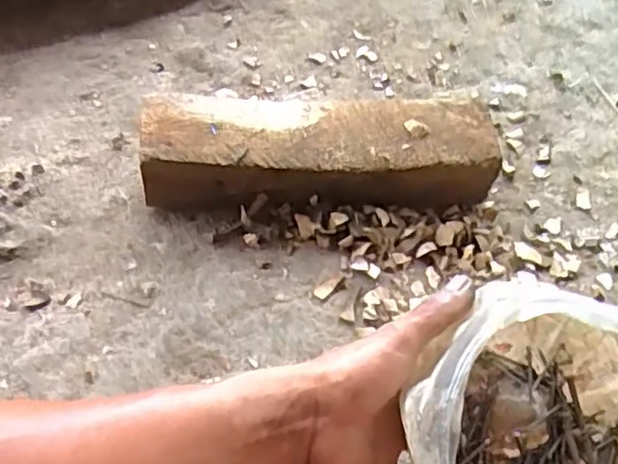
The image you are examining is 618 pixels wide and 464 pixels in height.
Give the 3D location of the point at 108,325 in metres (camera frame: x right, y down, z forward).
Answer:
(-0.224, 0.105, 0.736)

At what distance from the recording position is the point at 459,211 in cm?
87.5

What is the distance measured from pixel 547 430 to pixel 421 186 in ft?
1.512

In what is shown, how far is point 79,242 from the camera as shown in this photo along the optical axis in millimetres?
802

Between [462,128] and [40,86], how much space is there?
2.001ft

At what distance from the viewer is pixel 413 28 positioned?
110.5 cm

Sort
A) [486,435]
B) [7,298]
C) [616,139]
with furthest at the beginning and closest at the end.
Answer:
[616,139], [7,298], [486,435]

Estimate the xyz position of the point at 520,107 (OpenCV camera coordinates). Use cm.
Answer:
(32.5, -19.3, 100.4)

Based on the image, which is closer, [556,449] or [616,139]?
[556,449]

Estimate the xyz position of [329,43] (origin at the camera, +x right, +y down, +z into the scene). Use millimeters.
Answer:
(33, -305, 1058)

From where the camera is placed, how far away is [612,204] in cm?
91.1

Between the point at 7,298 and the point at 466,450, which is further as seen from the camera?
the point at 7,298

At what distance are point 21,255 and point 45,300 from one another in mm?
68

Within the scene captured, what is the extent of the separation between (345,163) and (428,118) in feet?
0.425

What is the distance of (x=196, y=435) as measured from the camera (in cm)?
33.4

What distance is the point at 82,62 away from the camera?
0.994 metres

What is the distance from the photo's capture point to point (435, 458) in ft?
1.030

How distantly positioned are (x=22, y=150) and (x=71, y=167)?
82 millimetres

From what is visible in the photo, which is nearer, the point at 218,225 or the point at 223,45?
the point at 218,225

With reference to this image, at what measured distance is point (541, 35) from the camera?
110.8 centimetres

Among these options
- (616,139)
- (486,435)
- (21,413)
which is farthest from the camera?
(616,139)

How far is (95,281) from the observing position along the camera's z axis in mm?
774

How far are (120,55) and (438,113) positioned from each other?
0.500m
